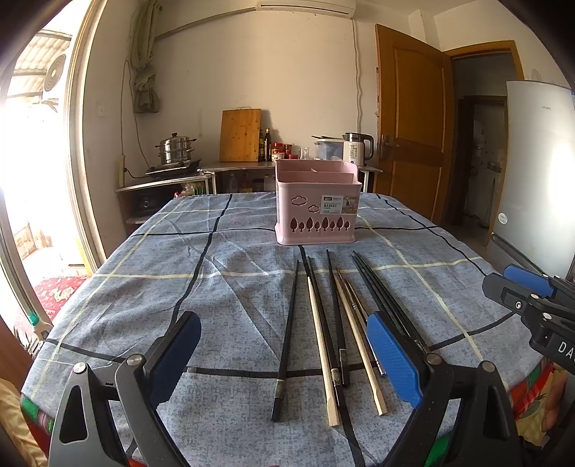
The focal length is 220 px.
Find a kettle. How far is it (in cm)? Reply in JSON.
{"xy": [354, 146], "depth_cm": 126.3}
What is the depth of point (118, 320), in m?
0.204
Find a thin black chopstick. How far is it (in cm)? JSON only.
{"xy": [340, 338], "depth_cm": 20.5}
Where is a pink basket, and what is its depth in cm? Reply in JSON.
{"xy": [318, 193], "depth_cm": 35.5}
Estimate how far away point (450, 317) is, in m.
0.214
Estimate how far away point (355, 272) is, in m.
0.311
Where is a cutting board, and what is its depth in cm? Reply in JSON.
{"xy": [240, 125], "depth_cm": 149.3}
